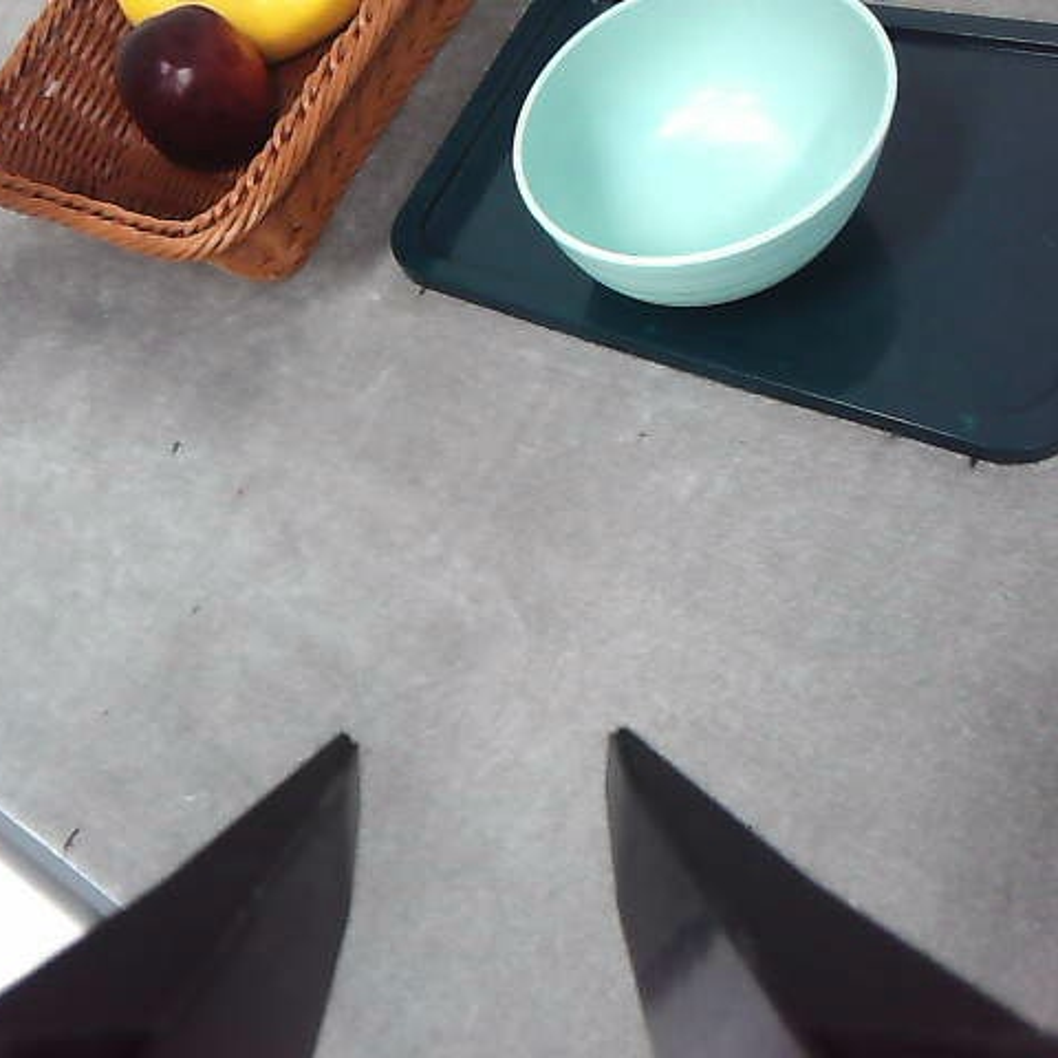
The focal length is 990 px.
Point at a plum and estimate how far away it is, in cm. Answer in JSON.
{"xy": [199, 82], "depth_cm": 41.5}
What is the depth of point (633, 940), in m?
0.107
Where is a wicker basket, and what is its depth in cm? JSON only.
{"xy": [89, 162], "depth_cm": 48.6}
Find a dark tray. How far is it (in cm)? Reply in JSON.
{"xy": [1012, 331], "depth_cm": 31.1}
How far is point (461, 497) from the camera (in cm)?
35.9
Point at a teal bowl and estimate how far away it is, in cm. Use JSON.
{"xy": [708, 137], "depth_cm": 37.0}
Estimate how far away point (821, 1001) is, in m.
0.069
